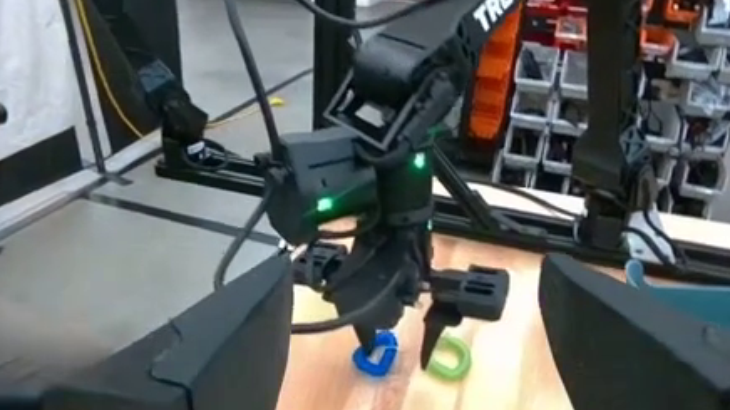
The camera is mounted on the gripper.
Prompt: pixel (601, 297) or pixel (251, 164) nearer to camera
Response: In this photo, of pixel (601, 297) and pixel (251, 164), the one closer to the camera is pixel (601, 297).

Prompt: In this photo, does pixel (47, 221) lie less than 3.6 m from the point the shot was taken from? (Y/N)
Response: Y.

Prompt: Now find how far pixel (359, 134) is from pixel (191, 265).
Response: The distance separating pixel (191, 265) and pixel (359, 134) is roughly 1.820 m.

